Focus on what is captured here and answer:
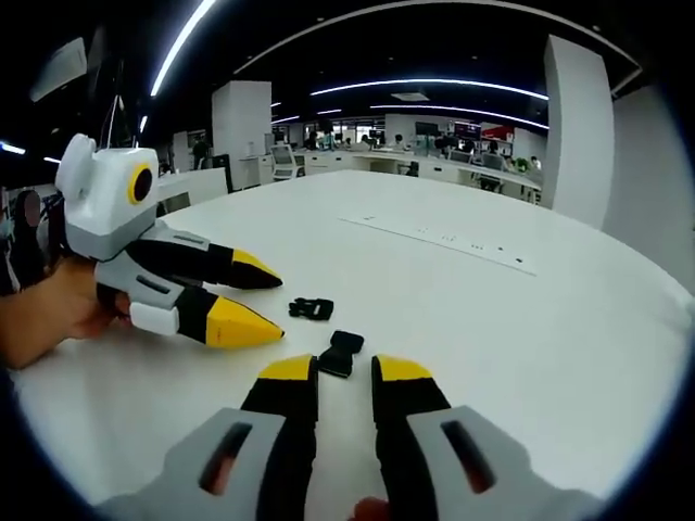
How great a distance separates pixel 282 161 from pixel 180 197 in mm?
1682

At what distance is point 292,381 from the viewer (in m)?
0.084

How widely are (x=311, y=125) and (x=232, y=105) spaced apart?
212.3 cm

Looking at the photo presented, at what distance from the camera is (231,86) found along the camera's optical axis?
310.5cm

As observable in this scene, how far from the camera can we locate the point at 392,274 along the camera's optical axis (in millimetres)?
209

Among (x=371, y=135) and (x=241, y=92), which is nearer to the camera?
(x=241, y=92)

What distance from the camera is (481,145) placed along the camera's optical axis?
3173 millimetres

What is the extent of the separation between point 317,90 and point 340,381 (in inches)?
227.47

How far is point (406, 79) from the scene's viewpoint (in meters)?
3.347

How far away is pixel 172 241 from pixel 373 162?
9.325 ft

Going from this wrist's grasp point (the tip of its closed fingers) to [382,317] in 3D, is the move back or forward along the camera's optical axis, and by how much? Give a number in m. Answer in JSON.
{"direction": "forward", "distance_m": 0.031}

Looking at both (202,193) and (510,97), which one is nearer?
(202,193)

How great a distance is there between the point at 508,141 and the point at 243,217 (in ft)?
19.657

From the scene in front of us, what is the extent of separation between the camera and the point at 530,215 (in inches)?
16.78

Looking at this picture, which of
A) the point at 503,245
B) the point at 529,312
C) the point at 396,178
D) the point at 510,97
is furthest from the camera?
the point at 510,97

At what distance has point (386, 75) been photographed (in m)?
3.445

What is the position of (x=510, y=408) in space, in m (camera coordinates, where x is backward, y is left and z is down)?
(-0.082, -0.091, 0.083)

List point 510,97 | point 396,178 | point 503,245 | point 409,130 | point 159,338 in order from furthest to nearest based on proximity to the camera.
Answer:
point 409,130 > point 510,97 > point 396,178 > point 503,245 > point 159,338

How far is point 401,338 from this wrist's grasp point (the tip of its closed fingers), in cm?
2.7

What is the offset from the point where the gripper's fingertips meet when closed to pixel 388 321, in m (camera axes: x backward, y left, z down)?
(-0.027, -0.017, -0.012)

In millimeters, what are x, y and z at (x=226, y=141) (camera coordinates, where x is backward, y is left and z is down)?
(-3663, 2394, -2348)

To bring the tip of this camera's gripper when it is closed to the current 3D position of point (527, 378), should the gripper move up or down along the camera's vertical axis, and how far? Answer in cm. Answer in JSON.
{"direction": "down", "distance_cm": 1.9}

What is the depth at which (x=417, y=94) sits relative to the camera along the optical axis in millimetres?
3873

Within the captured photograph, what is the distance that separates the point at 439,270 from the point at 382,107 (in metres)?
5.805

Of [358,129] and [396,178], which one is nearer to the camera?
[396,178]

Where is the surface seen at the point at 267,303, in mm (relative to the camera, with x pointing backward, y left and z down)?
(-171, 62, 34)

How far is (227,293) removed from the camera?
17.9 cm
